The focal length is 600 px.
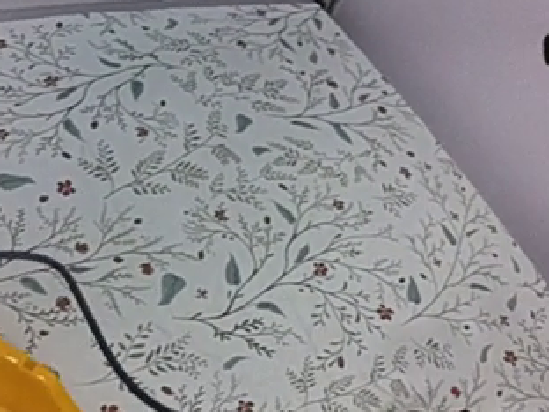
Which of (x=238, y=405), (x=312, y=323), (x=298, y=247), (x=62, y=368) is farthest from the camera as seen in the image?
(x=298, y=247)

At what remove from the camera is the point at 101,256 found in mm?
469

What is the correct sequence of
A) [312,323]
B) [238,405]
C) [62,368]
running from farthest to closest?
[312,323]
[238,405]
[62,368]

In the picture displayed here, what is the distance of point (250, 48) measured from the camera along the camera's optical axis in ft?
2.390

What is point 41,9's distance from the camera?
627 mm

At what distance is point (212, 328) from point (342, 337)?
0.122 m

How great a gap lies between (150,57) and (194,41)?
7.5 cm

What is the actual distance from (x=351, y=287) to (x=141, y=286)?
0.201 m

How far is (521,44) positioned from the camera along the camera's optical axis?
2.331ft

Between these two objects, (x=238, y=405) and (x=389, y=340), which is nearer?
(x=238, y=405)

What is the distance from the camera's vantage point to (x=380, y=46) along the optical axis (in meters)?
0.881

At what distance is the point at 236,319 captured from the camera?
1.610 ft

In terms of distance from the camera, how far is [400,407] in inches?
19.80

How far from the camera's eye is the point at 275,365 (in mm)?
480

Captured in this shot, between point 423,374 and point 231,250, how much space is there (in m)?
0.213

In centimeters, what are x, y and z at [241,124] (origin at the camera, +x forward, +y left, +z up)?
(63.7, 3.5, 8.7)

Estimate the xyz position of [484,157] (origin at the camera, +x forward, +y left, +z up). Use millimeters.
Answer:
(793, -291, 63)

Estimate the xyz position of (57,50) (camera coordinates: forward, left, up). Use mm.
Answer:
(586, 227, 162)

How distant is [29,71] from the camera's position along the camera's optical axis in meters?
0.552

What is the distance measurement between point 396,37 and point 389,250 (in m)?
0.385

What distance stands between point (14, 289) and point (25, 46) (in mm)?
281

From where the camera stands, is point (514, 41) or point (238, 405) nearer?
point (238, 405)

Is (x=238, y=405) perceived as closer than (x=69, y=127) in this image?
Yes
